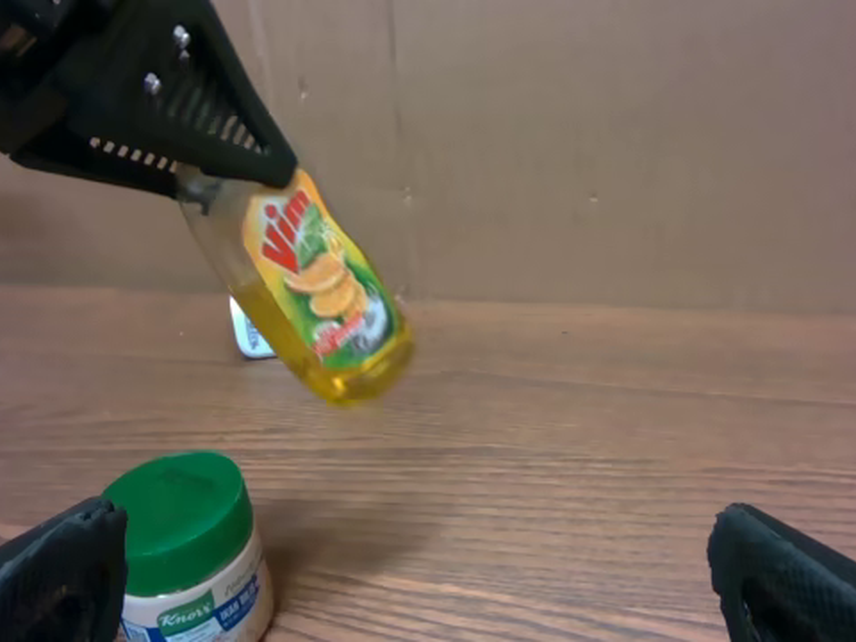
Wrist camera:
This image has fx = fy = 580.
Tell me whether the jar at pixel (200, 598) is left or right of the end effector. Relative to the end effector, the jar at pixel (200, 598) falls on the left.
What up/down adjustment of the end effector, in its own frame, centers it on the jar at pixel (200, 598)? The vertical component of the jar at pixel (200, 598)'s offset from the gripper axis, in the wrist image, is 0.137 m down.
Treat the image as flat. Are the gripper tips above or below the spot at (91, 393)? The gripper tips appear below the spot at (91, 393) in the image.
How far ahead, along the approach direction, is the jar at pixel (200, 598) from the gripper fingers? Looking down the gripper's axis, the fingertips are behind the jar at pixel (200, 598) by 0.099 m.
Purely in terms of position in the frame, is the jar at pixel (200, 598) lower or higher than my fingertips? The jar at pixel (200, 598) is lower in the frame.
